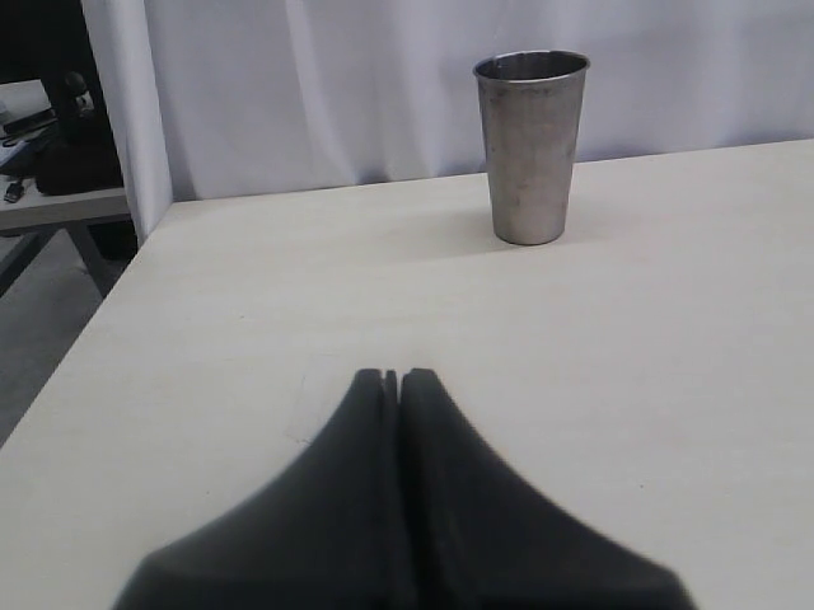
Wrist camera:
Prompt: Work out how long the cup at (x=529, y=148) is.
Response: 0.159 meters

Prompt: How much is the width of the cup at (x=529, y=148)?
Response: 0.071 meters

